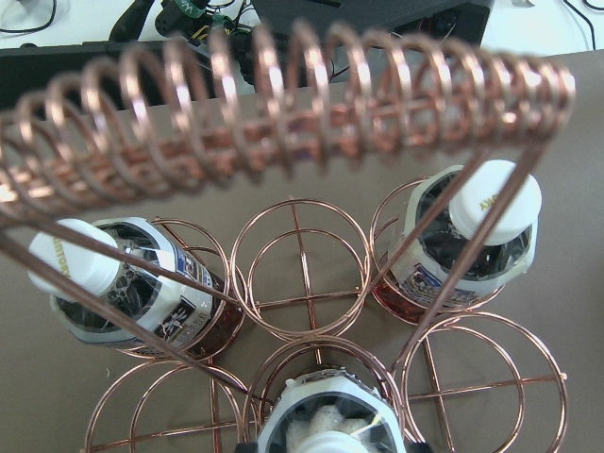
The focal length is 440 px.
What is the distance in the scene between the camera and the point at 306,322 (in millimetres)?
369

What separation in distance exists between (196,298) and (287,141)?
0.188 meters

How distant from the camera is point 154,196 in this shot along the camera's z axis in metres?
0.064

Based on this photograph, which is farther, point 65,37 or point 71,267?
point 65,37

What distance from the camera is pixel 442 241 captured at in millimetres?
192

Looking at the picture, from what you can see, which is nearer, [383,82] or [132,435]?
[383,82]

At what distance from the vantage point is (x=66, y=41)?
2.103 feet

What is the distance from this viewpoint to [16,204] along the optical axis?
6.6 centimetres

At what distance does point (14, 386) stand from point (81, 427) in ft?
0.230

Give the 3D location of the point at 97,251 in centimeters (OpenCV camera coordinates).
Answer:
(-5.6, 0.6, 12.0)

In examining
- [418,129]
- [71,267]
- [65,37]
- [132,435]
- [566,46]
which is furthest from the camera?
[65,37]

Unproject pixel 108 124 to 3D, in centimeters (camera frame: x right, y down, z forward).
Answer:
(-2.7, -1.5, 6.1)

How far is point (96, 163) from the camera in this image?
6.3cm

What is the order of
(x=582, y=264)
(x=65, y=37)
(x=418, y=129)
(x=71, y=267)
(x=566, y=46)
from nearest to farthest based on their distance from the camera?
(x=418, y=129), (x=71, y=267), (x=582, y=264), (x=566, y=46), (x=65, y=37)

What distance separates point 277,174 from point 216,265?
105mm

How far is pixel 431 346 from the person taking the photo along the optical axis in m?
0.355

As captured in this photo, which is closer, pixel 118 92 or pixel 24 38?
pixel 118 92

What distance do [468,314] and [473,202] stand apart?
164 millimetres

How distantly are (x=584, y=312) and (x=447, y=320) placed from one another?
12.6cm

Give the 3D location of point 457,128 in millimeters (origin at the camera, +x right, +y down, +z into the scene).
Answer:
(22, -14, 61)

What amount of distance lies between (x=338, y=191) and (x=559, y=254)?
0.198 meters

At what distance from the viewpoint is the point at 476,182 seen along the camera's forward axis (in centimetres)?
16.7

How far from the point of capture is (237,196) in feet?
1.358
